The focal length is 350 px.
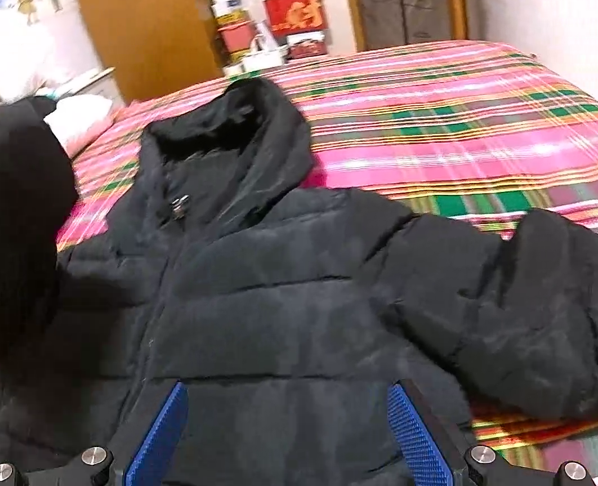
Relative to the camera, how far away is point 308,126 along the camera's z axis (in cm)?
39.5

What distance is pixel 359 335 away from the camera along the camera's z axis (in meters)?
0.222

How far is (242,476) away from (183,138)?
471 millimetres

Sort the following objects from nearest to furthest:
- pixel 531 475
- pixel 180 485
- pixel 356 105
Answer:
pixel 531 475
pixel 180 485
pixel 356 105

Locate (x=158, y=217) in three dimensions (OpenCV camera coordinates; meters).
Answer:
(-0.159, -0.033, 0.371)

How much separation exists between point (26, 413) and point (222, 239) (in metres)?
0.256

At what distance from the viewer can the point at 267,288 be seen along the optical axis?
271 millimetres

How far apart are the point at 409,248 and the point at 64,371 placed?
12.68 inches

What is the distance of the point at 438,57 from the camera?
2.562 feet

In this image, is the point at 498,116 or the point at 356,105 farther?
the point at 356,105

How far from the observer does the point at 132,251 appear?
0.352 m

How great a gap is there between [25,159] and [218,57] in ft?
7.608

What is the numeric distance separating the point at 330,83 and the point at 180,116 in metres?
0.400

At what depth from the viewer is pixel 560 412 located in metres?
0.144

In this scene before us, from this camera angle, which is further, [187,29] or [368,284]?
[187,29]

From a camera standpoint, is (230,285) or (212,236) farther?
(212,236)

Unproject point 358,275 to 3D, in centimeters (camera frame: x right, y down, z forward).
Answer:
(4.6, 2.4, 26.4)

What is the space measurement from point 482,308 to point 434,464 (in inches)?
5.90

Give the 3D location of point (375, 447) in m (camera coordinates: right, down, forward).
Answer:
(0.043, 0.108, 0.159)

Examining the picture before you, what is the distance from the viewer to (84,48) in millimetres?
1789

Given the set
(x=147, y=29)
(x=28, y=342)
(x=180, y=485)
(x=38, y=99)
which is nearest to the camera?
(x=180, y=485)

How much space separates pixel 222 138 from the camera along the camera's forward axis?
19.57 inches

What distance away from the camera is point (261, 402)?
195 millimetres
